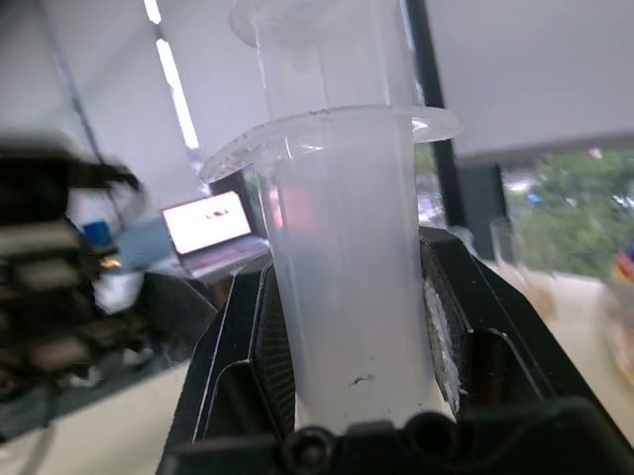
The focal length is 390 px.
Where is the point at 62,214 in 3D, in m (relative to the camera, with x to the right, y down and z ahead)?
(-0.109, -0.010, 0.169)

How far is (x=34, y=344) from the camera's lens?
0.165 metres

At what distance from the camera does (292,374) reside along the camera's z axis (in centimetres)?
8.5

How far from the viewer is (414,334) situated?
8.2 cm

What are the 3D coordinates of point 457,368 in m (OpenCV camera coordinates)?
(0.024, 0.022, 0.067)

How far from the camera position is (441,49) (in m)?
0.817

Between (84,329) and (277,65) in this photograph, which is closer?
(277,65)

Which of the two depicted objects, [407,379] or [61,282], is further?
[61,282]

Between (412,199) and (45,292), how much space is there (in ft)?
0.518

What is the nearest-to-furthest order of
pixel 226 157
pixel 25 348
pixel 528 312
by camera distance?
pixel 528 312
pixel 226 157
pixel 25 348

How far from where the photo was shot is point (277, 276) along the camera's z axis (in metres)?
0.084

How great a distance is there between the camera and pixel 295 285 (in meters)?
0.080

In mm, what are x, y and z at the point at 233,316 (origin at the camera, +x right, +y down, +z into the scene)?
(-15, 15, 73)

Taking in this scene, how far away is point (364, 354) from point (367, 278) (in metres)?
0.016

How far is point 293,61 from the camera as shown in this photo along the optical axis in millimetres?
79

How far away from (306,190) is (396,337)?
0.115ft

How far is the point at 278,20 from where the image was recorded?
8.0 centimetres

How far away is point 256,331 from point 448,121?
57 millimetres

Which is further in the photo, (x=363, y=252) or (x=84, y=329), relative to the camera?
(x=84, y=329)

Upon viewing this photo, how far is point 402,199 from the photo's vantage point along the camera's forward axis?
78 mm

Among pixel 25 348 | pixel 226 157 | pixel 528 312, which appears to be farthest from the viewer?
pixel 25 348

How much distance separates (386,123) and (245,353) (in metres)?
0.048
